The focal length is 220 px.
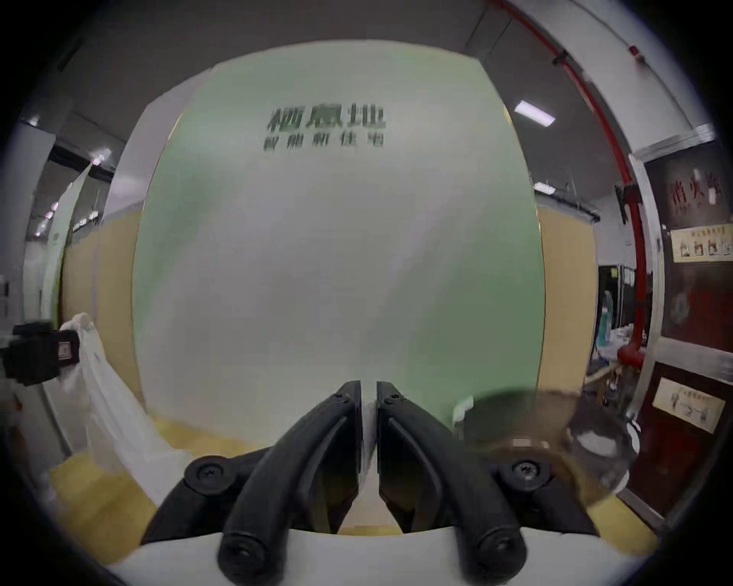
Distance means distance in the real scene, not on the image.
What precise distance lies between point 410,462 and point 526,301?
0.52 meters

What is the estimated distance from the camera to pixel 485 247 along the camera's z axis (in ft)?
1.40

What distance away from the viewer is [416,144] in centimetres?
43.2

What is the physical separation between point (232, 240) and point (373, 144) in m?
0.39

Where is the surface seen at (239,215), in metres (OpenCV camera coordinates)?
(-0.278, -0.170, 0.405)

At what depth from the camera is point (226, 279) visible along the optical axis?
40.0 cm

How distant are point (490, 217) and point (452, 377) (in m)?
0.37

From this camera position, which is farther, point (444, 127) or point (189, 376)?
point (444, 127)

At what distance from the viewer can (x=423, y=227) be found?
42.3cm

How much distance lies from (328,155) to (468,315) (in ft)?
1.52

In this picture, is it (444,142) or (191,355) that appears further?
(444,142)

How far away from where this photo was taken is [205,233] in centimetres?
39.9

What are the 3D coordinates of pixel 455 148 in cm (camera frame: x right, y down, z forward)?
(22.3, -36.3, 43.6)

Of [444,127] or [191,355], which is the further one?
[444,127]

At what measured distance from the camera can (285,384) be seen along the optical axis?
1.323ft

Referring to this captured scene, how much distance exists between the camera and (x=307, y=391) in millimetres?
405

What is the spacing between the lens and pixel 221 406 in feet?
1.29

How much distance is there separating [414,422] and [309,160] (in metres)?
0.51

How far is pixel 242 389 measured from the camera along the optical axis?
0.40m

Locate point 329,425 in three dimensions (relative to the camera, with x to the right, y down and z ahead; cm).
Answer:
(-1.4, 5.0, 7.2)

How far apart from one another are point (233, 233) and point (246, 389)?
34.2 cm
